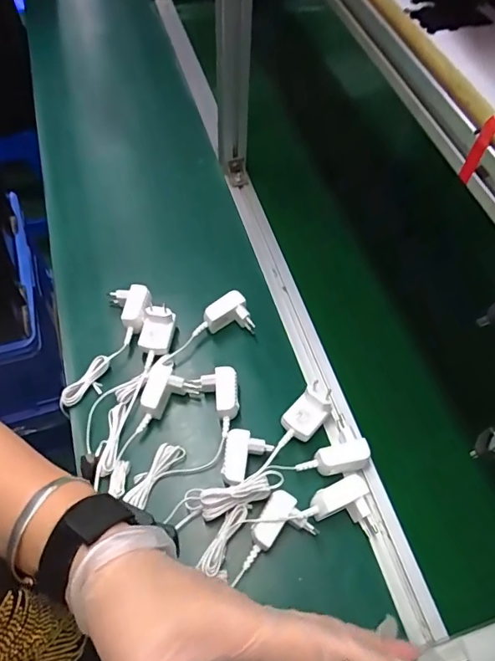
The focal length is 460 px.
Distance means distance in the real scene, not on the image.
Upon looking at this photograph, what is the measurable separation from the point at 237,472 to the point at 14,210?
84.9 centimetres

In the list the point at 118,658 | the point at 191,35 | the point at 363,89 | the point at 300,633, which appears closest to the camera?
the point at 118,658

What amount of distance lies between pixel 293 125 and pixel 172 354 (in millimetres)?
723

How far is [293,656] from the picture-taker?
215mm

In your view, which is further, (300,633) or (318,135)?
(318,135)

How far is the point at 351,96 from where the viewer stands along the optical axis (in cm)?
104.4

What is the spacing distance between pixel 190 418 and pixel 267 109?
0.820 meters

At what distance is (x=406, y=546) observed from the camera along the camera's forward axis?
0.531m

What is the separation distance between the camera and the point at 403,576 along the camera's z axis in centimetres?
51.0

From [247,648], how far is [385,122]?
1.122 metres

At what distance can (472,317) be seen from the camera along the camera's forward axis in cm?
90.0

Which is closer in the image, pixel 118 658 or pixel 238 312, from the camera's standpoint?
pixel 118 658

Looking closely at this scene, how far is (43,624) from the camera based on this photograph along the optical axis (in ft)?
0.812

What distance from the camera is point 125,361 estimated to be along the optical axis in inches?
25.17

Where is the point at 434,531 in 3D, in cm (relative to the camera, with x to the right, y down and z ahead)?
(35.7, 38.4, 88.7)

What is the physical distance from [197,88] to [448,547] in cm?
138.5

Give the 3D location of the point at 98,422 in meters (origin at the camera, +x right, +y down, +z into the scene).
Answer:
(-0.184, 0.113, 0.573)

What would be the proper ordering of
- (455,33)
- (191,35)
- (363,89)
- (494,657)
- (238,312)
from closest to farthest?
(455,33), (494,657), (238,312), (363,89), (191,35)

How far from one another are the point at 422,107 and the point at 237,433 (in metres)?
0.433

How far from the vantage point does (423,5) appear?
1.074 ft

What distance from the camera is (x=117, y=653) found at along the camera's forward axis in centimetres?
19.7

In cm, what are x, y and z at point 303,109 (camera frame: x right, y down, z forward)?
(13.1, -51.1, 107.3)

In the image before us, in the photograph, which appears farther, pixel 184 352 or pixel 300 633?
pixel 184 352
